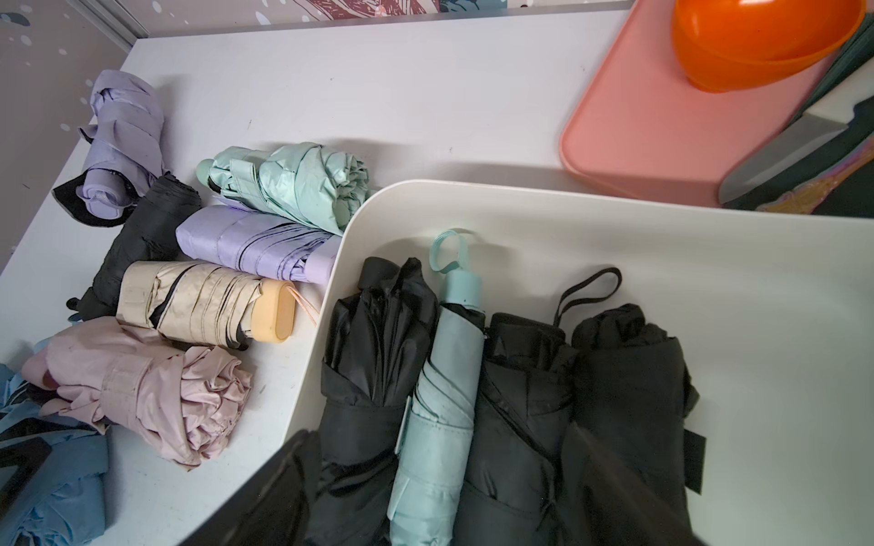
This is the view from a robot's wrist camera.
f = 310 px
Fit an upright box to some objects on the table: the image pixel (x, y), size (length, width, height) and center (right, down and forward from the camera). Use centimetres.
- beige folded umbrella: [200, 302]; [18.0, 6.3, 4.5]; [-20.0, 3.0, 28.5] cm

